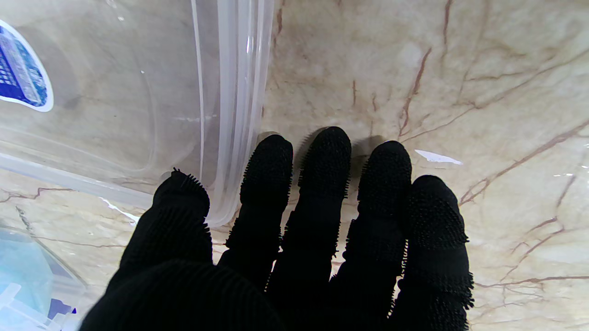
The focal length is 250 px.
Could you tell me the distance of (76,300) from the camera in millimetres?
291

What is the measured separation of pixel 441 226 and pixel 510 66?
57 millimetres

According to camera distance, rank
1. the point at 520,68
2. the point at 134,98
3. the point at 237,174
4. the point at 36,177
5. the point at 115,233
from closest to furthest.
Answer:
the point at 520,68 < the point at 134,98 < the point at 237,174 < the point at 36,177 < the point at 115,233

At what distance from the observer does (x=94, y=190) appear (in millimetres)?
160

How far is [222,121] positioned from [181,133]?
0.024 m

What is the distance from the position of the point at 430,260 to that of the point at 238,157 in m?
0.092

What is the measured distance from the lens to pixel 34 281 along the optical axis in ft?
0.746

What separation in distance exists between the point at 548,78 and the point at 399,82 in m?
0.046

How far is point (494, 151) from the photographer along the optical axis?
0.099 meters

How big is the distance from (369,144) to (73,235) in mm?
247

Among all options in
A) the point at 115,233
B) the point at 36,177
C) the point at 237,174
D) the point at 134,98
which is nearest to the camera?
the point at 134,98

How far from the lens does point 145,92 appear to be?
0.107 m

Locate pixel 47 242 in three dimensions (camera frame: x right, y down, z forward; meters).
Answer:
(-0.223, 0.063, 0.229)

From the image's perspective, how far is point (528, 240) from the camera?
12.8cm

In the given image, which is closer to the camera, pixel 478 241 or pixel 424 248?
pixel 424 248

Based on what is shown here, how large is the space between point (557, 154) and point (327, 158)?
0.088 metres

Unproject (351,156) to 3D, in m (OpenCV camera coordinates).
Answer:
(0.029, -0.008, 0.113)

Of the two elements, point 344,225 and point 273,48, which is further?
point 344,225

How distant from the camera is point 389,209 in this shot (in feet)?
0.341

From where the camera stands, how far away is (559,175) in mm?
101

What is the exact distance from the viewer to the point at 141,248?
77 mm

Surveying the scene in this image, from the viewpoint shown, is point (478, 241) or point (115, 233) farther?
point (115, 233)

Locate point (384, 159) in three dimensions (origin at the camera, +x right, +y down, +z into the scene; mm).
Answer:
(40, -6, 105)
